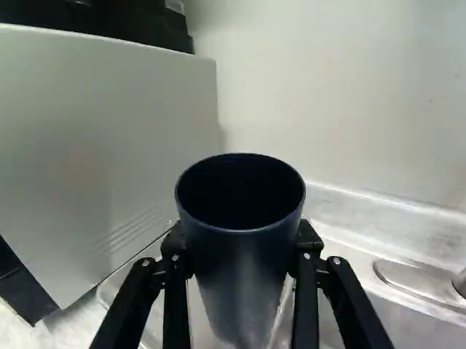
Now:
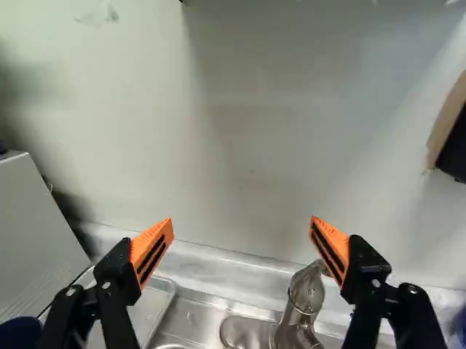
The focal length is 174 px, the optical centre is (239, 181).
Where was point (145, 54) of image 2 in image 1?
out of view
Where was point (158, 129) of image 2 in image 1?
[346, 32]
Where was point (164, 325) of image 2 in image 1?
hidden
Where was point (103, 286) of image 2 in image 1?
on the gripper
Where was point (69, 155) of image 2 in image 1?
[228, 81]
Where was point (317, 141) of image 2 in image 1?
out of view
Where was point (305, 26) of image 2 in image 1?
out of view
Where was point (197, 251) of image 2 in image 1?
[339, 187]
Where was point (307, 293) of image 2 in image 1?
out of view
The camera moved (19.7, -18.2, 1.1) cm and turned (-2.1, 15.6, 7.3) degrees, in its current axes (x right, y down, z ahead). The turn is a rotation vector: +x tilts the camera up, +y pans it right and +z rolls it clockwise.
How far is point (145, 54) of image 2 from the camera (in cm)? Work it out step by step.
In image 1: out of view, so can't triangulate
Depth ≈ 23.9 cm
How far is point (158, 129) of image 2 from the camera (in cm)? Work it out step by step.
In image 1: (346, 32)
Lens distortion: small
Corrected for the turn = (346, 32) rotated by (2.1, -15.6, -7.3) degrees = (273, 28)
Parallax in x = 273 - 158 = 115 px
Pixels from centre = 273 - 239 = 34 px
Depth = (focal length · move right - pixels from centre · move ahead) / parallax = (174 · 19.7 - 34 · 1.1) / 115 = (3427.8 - 37.4) / 115 = 3390.4 / 115 = 29.5 cm
